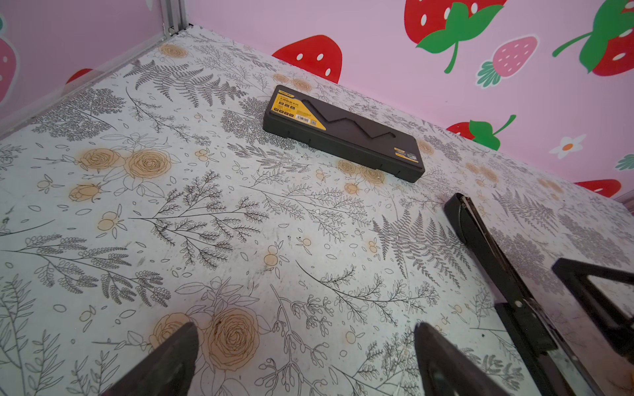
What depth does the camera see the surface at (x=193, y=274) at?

The surface at (x=193, y=274) sits about 18.3 centimetres away.

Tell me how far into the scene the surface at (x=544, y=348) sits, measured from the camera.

Roughly 21.6 centimetres.

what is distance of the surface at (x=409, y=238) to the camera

About 27.8 centimetres from the camera.

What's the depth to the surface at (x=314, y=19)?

Looks like 43.6 centimetres.

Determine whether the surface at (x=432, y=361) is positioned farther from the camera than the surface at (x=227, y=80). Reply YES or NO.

NO

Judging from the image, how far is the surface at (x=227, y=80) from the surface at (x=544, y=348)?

Looks like 50.6 centimetres.

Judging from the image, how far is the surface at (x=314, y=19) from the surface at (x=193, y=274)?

48.4 centimetres or so.

